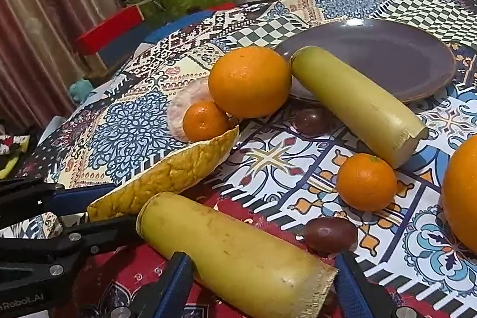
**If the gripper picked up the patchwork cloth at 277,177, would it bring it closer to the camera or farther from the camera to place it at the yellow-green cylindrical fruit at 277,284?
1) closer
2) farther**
1

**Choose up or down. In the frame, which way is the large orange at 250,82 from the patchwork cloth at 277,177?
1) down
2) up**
2

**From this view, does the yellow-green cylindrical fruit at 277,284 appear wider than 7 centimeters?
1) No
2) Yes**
1

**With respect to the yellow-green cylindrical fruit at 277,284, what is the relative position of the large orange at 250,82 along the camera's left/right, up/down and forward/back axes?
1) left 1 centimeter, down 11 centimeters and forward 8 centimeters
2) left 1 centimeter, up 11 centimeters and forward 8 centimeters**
2

